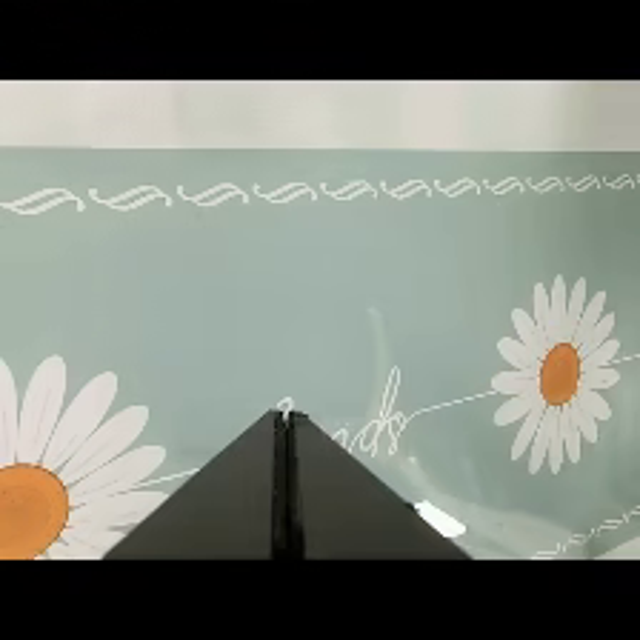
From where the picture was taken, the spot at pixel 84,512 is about 10.5 inches away.
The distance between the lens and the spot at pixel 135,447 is 10.8 inches.
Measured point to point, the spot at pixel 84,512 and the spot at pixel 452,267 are 8.5 inches apart.
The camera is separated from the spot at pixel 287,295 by 12.1 inches.
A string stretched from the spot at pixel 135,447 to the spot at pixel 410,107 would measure 8.0 inches.
